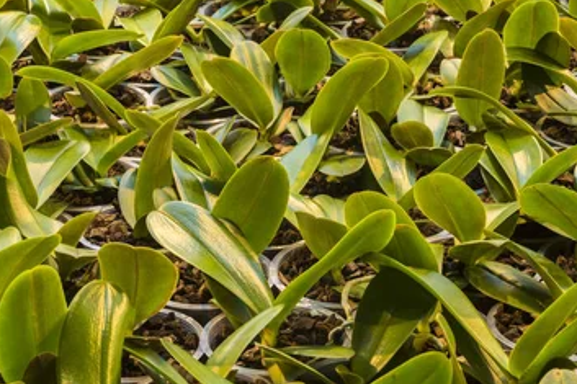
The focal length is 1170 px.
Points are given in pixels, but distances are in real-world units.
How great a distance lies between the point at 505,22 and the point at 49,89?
48cm

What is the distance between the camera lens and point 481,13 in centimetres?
117

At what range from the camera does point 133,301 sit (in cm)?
82

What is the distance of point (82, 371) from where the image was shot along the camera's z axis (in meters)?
0.75

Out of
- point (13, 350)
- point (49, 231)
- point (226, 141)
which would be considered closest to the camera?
point (13, 350)

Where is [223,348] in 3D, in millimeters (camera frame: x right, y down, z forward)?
(-44, 106, 794)

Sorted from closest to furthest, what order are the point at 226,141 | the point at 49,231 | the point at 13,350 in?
the point at 13,350, the point at 49,231, the point at 226,141

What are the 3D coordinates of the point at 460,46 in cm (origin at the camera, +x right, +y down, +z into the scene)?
(17, -15, 118)

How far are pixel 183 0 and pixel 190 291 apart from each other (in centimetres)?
37

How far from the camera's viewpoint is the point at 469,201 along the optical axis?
897mm

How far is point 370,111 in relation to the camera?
1072 mm

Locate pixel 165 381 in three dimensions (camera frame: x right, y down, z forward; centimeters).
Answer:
(-9, 13, 82)

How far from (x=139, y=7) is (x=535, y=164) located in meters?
0.54

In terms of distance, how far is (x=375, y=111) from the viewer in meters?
1.07

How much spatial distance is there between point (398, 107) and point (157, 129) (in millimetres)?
250

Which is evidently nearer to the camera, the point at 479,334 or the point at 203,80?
the point at 479,334

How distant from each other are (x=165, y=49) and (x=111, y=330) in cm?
40

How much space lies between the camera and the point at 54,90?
1.19 meters

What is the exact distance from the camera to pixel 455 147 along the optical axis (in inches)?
43.1

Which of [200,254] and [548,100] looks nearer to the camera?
[200,254]

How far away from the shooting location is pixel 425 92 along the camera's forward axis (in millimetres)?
1187

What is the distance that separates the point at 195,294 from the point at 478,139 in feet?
1.07

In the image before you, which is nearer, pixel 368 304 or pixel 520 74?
pixel 368 304
